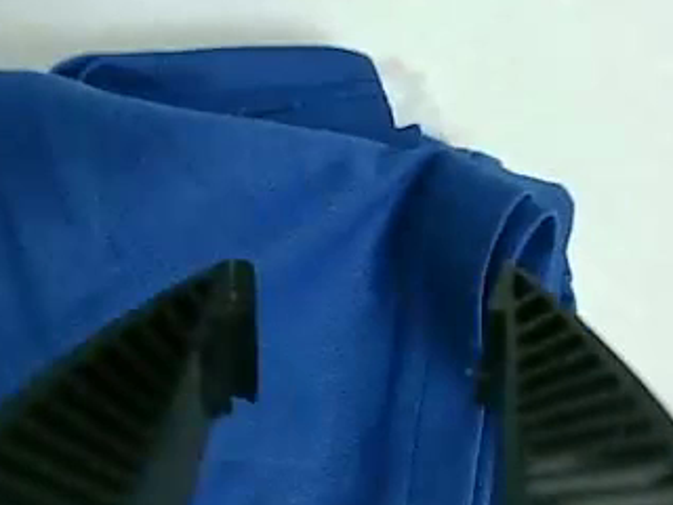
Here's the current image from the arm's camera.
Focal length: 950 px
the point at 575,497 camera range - 9 centimetres
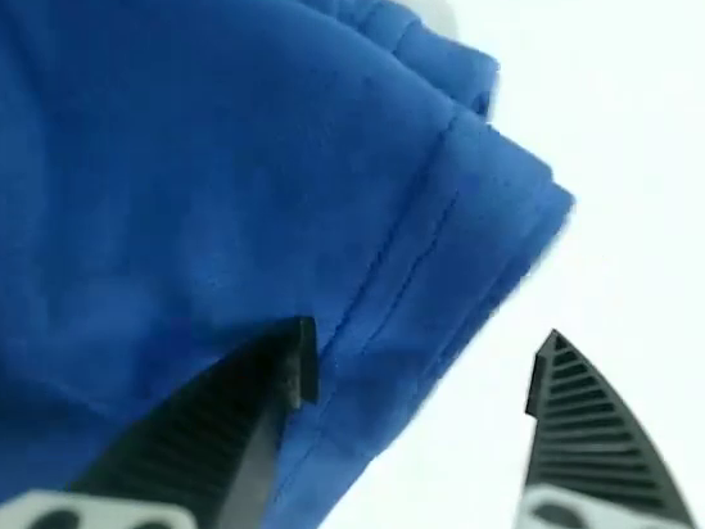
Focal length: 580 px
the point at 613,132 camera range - 14 centimetres
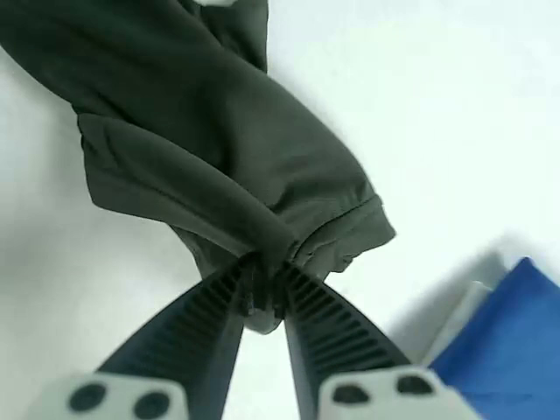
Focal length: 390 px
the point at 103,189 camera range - 20 centimetres
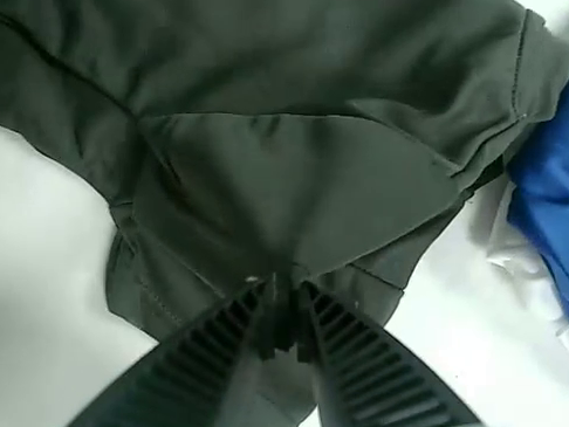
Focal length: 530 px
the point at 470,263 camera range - 25 centimetres
